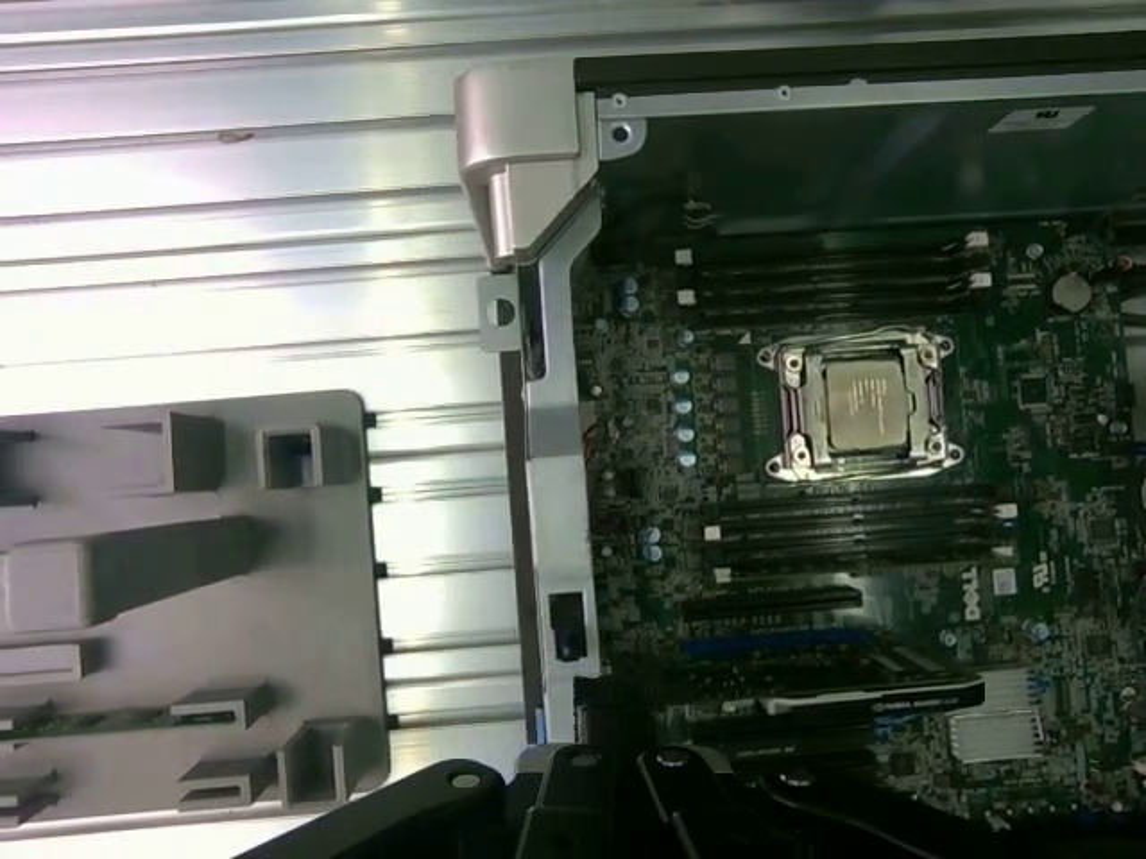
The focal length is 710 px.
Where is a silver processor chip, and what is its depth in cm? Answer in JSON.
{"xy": [869, 407], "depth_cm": 35.4}
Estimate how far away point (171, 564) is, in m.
0.286
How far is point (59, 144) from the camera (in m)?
0.377
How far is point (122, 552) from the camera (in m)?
0.247
